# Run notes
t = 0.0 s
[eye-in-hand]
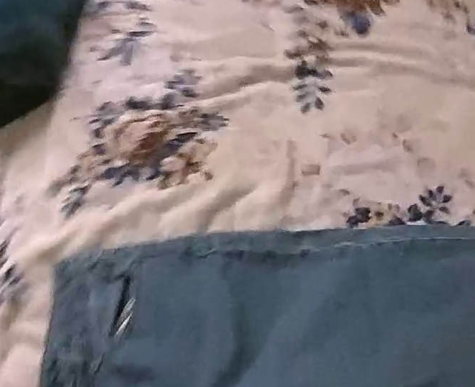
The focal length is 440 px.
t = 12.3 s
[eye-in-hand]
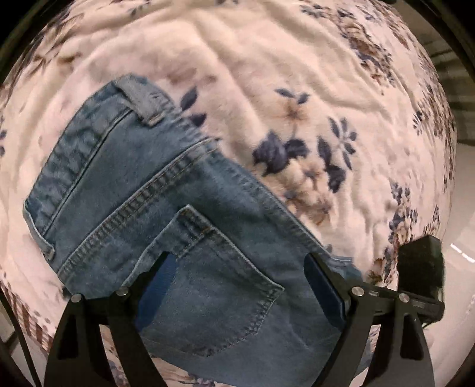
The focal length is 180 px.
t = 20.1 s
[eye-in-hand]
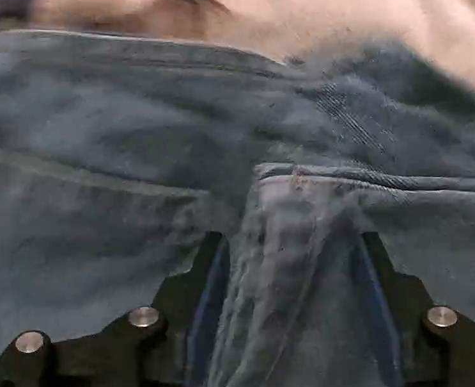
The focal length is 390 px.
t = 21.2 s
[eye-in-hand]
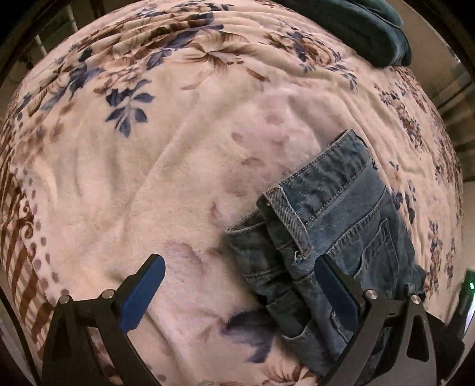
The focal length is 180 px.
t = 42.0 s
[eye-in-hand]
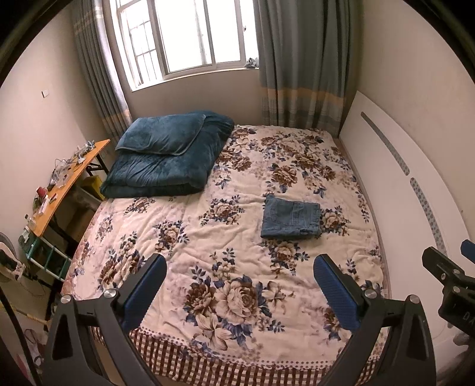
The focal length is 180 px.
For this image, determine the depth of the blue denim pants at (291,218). 35.5 in
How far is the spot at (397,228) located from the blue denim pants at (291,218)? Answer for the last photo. 24.0 in
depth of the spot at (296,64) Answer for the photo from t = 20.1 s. 5.7 in
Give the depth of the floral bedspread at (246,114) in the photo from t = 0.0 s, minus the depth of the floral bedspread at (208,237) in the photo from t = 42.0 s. -14.9 in
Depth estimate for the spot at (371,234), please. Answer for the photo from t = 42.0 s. 32.5 in
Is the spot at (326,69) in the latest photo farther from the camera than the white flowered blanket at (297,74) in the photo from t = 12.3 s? yep
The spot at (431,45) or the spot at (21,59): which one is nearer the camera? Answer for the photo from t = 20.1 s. the spot at (21,59)
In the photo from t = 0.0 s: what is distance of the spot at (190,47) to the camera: 24.2 in
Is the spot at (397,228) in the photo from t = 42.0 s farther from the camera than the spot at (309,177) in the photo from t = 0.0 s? yep
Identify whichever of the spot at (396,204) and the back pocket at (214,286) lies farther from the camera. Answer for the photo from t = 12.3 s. the spot at (396,204)
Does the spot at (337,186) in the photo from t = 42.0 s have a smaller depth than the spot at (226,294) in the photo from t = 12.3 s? nope
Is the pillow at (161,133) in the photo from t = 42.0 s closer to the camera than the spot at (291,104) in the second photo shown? nope
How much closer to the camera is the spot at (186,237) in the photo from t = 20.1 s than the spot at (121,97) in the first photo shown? 16.9 in
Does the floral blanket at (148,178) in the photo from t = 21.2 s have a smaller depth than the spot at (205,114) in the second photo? yep
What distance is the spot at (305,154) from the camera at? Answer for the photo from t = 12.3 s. 6.8 in
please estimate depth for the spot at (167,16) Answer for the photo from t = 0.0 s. 26.8 in
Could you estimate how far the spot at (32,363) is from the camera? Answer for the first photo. 15.5 in
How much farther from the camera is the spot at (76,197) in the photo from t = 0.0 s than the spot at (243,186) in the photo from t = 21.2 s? 13.7 in
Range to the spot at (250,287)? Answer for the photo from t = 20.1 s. 5.4 in
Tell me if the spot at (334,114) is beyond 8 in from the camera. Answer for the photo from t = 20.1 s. nope
